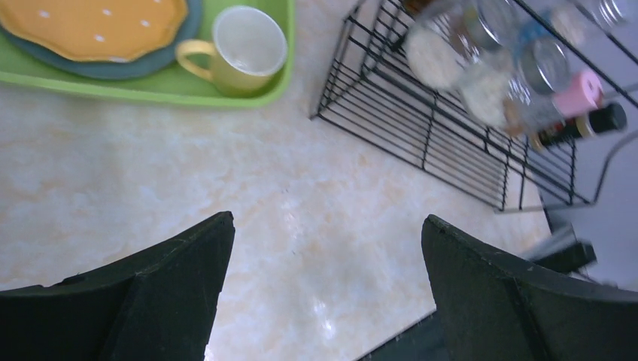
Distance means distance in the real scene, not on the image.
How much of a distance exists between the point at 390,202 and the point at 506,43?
0.927 feet

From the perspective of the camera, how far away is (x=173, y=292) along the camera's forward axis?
0.094 m

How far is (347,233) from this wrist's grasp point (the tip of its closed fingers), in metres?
0.352

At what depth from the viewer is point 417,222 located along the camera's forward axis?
55.6 cm

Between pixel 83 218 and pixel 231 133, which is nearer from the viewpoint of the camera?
pixel 83 218

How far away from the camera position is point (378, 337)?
1.608ft

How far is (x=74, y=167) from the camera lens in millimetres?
357

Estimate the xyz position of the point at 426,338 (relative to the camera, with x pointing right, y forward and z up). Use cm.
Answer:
(16.5, 52.4, -25.7)

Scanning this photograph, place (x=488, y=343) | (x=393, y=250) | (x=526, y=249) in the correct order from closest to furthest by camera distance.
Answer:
(x=488, y=343) → (x=393, y=250) → (x=526, y=249)

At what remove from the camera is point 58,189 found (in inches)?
13.65

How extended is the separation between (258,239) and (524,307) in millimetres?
390

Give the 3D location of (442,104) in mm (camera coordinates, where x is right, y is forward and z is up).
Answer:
(226, 622, 145)

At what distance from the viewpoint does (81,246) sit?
1.144ft

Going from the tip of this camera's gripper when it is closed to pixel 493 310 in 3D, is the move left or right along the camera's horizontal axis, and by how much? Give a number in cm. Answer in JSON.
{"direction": "right", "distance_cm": 4.4}

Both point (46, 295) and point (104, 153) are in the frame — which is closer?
point (46, 295)

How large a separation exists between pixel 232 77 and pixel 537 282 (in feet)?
1.181

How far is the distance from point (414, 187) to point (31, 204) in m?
0.516

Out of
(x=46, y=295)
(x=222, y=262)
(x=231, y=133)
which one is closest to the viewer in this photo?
(x=46, y=295)

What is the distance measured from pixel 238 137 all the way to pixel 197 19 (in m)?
0.159

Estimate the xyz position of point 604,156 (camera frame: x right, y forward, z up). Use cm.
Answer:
(56.7, 64.9, 4.8)

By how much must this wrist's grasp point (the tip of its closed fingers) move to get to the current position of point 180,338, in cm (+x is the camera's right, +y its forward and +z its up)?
(-4.4, -5.1, -2.9)

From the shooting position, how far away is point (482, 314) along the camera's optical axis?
0.090 m

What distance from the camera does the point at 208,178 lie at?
1.370 ft

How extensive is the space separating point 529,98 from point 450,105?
0.253m

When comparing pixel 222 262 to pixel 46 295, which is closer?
pixel 46 295

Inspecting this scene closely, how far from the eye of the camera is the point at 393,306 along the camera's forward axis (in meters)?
0.510

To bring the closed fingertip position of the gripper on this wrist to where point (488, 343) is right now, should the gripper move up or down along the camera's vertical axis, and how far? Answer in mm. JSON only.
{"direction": "down", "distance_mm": 24}
